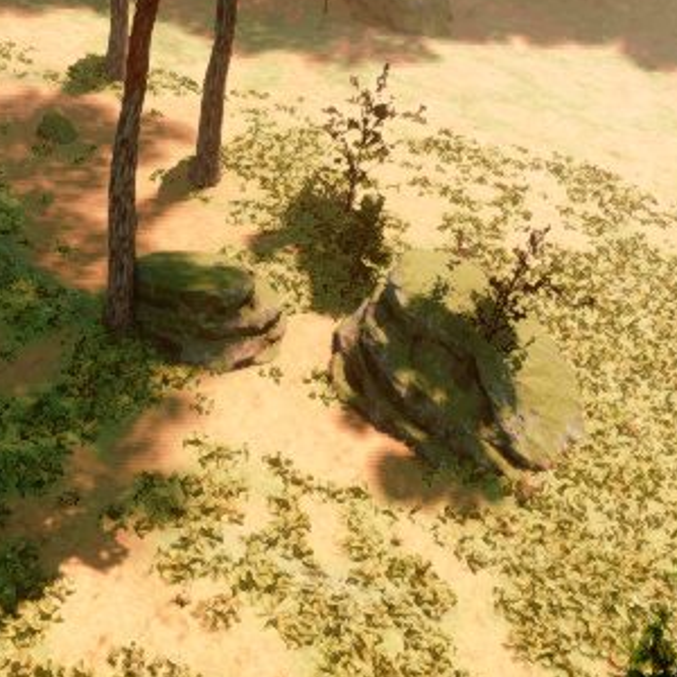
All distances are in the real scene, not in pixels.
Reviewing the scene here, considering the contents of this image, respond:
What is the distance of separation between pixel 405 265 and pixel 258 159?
12457 millimetres

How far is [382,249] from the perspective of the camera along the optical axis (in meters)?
25.9

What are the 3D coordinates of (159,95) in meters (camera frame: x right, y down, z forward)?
(-9.00, -12.14, 34.34)

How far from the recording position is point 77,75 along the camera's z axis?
33.0m

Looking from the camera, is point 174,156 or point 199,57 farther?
point 199,57

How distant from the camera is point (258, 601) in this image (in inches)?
637

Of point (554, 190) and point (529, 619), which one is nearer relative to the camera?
point (529, 619)

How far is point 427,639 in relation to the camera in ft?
56.2

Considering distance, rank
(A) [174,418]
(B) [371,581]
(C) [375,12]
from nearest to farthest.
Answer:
(B) [371,581], (A) [174,418], (C) [375,12]

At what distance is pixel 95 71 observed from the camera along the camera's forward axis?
3382cm

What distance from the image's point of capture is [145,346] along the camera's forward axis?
71.9 ft

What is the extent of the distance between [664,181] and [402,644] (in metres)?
29.5

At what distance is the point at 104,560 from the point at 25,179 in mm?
16718

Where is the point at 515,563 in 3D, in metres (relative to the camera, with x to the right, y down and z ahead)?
(4.32, 5.61, 19.56)

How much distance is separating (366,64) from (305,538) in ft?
106

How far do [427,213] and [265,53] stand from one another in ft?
59.8

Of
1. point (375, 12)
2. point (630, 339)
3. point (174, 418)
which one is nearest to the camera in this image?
point (174, 418)

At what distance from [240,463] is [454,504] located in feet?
19.4

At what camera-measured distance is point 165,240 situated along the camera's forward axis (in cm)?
2640

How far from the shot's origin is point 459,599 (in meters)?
18.4

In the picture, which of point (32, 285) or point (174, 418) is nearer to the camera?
point (174, 418)

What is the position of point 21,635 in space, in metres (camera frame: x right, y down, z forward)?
(-6.48, 5.99, 14.35)

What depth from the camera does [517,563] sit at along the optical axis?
19.5 meters
